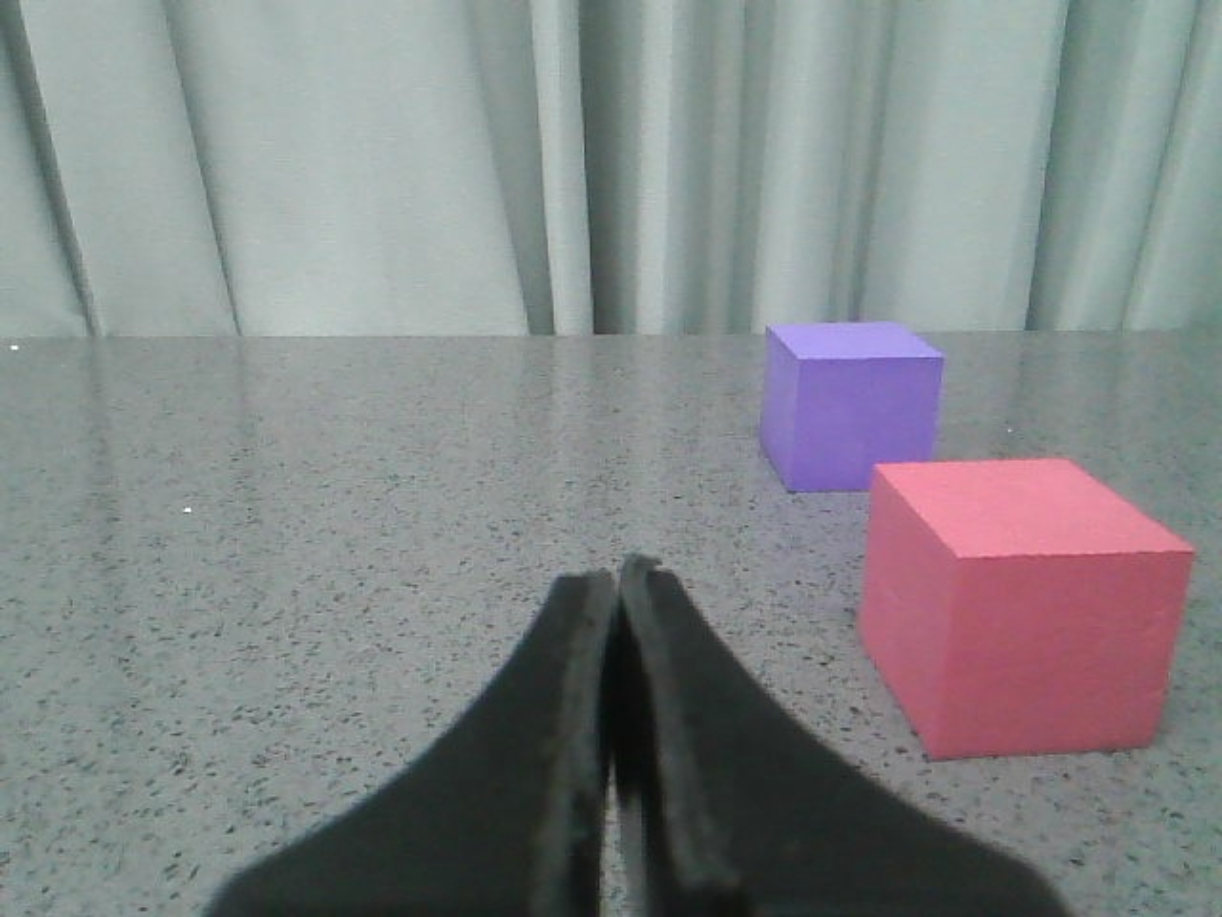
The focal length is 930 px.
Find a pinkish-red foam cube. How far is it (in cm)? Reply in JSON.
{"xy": [1024, 600], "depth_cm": 23.0}
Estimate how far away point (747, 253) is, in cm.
68.3
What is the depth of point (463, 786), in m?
0.069
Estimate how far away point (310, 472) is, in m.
0.422
